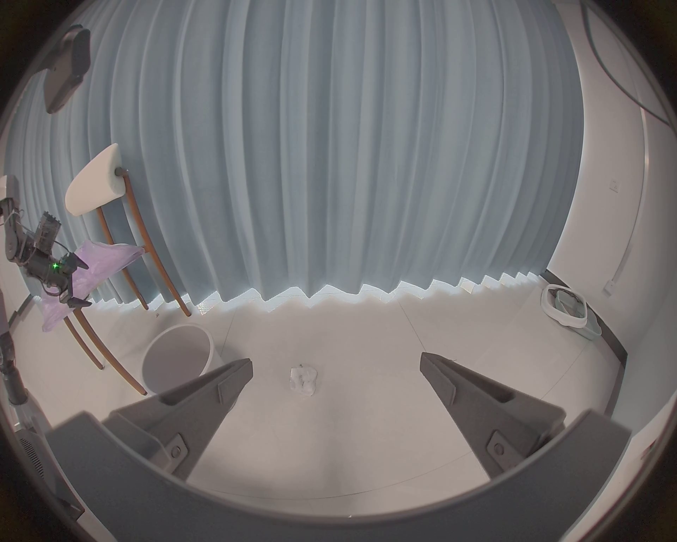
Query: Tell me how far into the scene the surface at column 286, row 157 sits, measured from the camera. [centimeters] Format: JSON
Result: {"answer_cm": 55.3}
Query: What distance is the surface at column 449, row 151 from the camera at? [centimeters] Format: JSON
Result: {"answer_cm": 52.4}
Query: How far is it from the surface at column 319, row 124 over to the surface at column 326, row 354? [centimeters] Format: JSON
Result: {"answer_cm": 77.6}
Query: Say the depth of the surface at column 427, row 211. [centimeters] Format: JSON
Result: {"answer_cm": 66.7}
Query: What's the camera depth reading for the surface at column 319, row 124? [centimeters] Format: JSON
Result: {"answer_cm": 47.6}
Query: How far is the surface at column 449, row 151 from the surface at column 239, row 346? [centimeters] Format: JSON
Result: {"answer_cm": 107.9}
